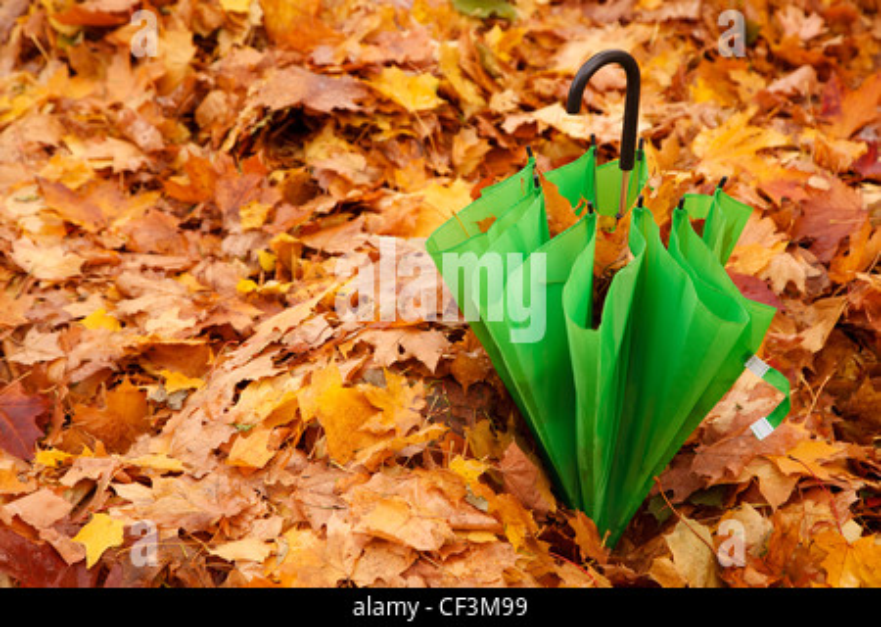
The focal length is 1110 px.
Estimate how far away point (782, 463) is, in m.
1.788
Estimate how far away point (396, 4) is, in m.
2.730
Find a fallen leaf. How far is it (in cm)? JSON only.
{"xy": [100, 535], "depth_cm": 168.9}
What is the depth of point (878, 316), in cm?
202.8
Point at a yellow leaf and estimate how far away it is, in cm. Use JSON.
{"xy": [737, 147], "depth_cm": 235.7}
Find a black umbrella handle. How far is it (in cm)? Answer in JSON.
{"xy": [629, 100], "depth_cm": 160.3}
